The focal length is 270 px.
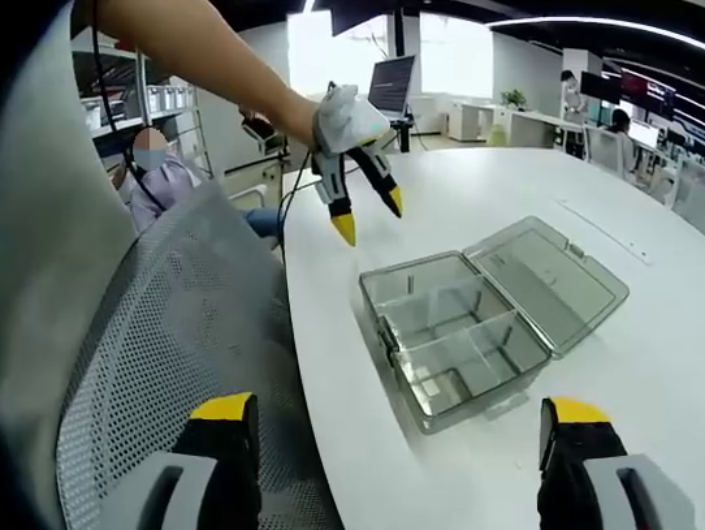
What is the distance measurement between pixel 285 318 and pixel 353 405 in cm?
15.3

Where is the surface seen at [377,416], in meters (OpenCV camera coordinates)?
(0.018, 0.124, 0.201)

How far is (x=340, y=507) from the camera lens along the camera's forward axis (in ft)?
0.462

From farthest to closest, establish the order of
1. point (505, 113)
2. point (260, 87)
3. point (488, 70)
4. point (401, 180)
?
point (488, 70) > point (505, 113) > point (401, 180) > point (260, 87)

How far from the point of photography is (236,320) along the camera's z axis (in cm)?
25.8

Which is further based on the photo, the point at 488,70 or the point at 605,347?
the point at 488,70

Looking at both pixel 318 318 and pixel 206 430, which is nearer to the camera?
pixel 206 430

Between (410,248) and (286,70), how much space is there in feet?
13.846

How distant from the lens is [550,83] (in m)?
3.609

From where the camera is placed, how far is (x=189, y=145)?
287.8cm

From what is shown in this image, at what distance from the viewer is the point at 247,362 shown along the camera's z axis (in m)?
0.235

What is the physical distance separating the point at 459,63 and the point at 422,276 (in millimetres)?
5102

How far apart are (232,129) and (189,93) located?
1.082 meters

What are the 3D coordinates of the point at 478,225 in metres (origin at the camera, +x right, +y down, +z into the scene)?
(0.209, -0.068, 0.425)

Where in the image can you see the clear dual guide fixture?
(454, 339)

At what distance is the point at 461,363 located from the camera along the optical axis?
225 millimetres

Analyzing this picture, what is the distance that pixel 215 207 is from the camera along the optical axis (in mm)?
314

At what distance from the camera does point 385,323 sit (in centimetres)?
22.5
